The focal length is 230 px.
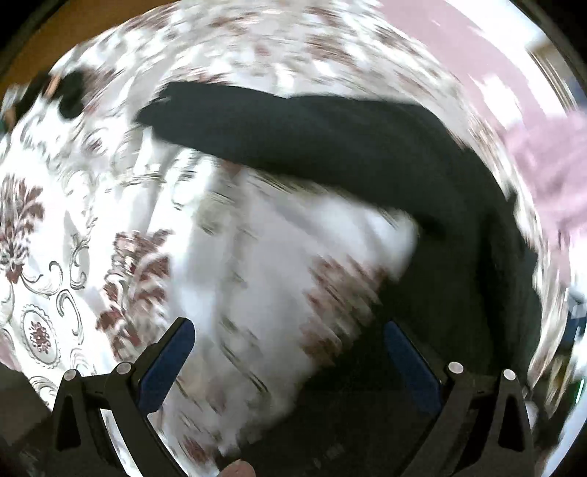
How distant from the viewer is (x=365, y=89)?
303mm

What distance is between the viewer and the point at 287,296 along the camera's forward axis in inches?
6.03

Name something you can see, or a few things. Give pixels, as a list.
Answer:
- dark garment (330, 135)
- floral bedsheet (37, 219)

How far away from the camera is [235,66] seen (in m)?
0.28

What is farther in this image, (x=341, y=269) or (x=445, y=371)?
(x=341, y=269)

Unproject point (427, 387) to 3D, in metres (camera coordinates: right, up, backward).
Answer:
(0.051, -0.049, -0.062)

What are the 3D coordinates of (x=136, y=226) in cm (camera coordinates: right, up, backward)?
(-15.3, 2.8, -18.7)

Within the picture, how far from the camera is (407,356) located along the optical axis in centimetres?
8.2

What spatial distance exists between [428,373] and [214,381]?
135mm

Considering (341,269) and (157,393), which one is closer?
(157,393)

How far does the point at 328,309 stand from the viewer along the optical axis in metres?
0.16

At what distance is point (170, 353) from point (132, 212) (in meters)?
0.18

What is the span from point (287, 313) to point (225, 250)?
0.208 feet

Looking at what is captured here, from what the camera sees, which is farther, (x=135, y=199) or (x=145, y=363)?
(x=135, y=199)

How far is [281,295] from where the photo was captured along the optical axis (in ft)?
0.50

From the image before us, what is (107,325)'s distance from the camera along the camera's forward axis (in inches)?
5.60

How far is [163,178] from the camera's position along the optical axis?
21.1 cm

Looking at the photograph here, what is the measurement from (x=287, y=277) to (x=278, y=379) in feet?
0.25
